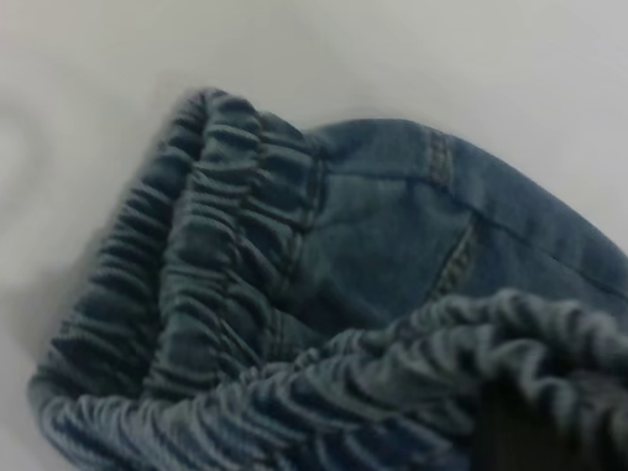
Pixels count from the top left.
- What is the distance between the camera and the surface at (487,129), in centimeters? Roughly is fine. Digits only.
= 33
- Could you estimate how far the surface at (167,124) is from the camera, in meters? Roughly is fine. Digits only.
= 0.25
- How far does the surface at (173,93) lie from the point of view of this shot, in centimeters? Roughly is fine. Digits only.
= 25
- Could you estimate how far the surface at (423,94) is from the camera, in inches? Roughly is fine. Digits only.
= 12
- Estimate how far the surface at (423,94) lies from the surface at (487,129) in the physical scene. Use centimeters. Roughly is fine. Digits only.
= 4
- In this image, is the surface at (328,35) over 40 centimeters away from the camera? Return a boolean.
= false
